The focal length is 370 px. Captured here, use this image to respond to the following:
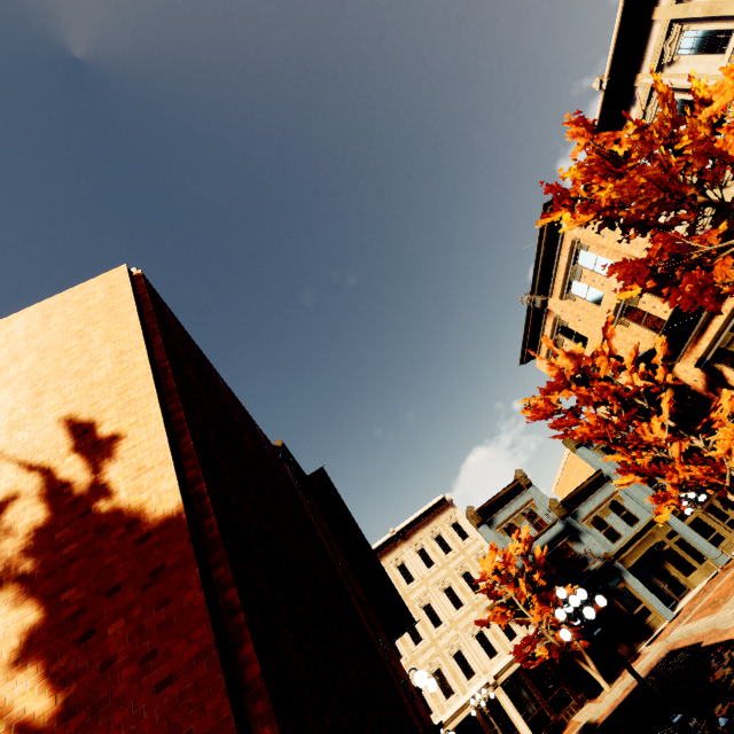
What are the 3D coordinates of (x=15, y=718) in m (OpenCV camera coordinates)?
(-2.44, 2.44, 2.54)

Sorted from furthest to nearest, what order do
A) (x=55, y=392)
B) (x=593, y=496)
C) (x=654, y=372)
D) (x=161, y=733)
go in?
(x=593, y=496)
(x=654, y=372)
(x=55, y=392)
(x=161, y=733)

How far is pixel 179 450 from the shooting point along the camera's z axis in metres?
4.14

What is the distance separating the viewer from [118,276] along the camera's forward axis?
278 inches

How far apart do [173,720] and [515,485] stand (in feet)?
95.8

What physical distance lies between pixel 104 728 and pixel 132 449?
233 centimetres

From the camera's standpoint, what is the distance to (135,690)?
8.23 ft

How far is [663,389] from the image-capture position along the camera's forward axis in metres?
15.7

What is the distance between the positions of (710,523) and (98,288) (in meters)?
34.5

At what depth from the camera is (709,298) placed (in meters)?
8.15

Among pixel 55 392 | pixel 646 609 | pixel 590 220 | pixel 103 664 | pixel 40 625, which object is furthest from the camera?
pixel 646 609

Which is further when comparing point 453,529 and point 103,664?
point 453,529

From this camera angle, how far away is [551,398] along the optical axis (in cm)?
1844

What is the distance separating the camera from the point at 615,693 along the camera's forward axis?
17.5m

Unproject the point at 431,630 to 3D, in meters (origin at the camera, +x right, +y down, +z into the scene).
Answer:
(4.19, 17.02, 23.73)

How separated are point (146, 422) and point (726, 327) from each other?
1981 centimetres

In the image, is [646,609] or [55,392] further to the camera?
[646,609]

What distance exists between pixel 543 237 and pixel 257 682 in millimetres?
21563

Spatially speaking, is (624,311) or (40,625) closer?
(40,625)

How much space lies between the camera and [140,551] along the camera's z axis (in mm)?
3186

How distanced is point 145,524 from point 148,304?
4492mm

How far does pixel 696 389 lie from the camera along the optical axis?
1694 centimetres

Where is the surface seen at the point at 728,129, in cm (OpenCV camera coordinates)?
(765, -503, 776)
